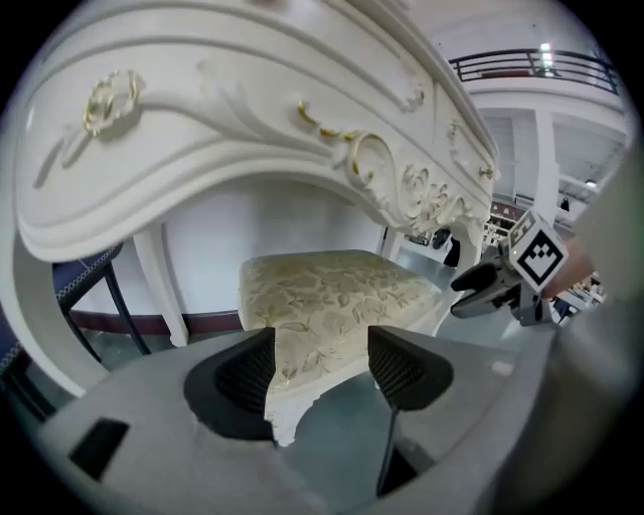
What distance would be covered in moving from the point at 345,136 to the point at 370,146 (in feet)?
0.075

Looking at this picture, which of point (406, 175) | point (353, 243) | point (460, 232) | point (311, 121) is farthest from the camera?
point (353, 243)

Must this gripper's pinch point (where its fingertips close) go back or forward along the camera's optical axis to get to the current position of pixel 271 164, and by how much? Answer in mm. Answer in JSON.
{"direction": "back", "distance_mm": 45}

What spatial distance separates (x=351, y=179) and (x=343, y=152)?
1.8 cm

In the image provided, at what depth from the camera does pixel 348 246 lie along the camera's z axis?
2.197ft

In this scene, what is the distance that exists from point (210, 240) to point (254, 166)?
45.7 cm

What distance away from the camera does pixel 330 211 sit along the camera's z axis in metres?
0.552

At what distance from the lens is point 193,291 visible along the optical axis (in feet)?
1.364

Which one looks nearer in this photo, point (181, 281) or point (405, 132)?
point (405, 132)

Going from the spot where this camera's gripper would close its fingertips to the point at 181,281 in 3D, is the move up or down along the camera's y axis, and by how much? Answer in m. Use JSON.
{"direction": "down", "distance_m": 0.033}

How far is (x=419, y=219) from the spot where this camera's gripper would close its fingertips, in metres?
0.138

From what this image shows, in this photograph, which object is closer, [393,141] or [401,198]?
[393,141]

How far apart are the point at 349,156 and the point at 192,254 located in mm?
516

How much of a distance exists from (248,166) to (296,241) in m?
0.482

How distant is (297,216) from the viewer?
19.77 inches

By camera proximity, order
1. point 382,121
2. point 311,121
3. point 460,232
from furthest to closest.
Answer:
point 460,232
point 382,121
point 311,121

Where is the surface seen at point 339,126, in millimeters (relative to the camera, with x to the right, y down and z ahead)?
(10, -74, 71)

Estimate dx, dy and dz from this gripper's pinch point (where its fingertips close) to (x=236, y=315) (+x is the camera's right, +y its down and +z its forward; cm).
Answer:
(-33.1, 17.9, 40.1)

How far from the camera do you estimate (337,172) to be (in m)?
0.086

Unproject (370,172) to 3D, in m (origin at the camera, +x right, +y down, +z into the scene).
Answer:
(0.033, -0.056, 0.094)

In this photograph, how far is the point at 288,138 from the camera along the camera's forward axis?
62 millimetres

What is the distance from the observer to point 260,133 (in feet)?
0.178

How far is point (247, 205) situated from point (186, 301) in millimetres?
394

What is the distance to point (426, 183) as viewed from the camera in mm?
131

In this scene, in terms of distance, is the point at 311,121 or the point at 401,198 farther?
the point at 401,198

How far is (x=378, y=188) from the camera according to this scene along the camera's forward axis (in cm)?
10.4

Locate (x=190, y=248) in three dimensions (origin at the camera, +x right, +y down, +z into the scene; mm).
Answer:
(-398, -17, 376)
